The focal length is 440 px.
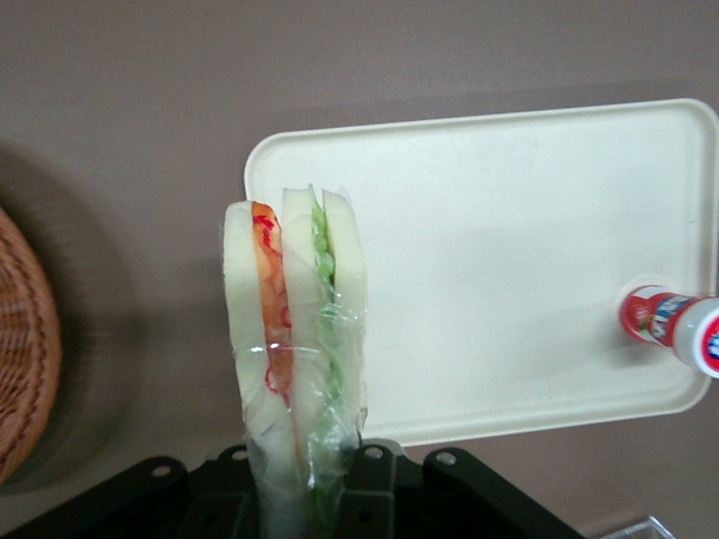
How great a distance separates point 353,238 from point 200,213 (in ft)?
0.836

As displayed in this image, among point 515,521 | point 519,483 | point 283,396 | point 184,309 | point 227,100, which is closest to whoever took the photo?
point 515,521

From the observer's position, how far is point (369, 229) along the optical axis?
0.350 meters

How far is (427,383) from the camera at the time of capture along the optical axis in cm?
37.3

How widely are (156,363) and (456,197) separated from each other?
0.924ft

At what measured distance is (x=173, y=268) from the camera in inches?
13.76

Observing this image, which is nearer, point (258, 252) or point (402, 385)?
point (258, 252)

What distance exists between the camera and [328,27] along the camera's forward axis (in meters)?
0.329

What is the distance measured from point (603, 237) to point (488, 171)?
0.114 m

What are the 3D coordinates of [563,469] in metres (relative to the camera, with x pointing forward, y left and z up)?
(0.397, -0.184, -0.178)

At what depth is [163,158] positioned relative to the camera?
337 mm

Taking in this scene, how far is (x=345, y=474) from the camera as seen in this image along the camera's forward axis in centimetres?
10.7

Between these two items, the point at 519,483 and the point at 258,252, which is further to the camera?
the point at 519,483

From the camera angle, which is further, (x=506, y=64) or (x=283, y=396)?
(x=506, y=64)

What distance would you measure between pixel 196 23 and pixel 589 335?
1.325 feet

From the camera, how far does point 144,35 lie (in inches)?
12.70

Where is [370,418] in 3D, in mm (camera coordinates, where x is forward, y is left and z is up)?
(375, -7, -123)

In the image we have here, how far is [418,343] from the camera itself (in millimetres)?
367

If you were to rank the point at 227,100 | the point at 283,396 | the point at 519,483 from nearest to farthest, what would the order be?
the point at 283,396, the point at 227,100, the point at 519,483

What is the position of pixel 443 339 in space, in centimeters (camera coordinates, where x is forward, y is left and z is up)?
(36.8, -6.8, -5.4)

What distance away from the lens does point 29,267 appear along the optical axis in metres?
0.291

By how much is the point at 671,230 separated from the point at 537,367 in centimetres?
16.0

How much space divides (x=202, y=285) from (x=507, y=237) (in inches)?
9.91
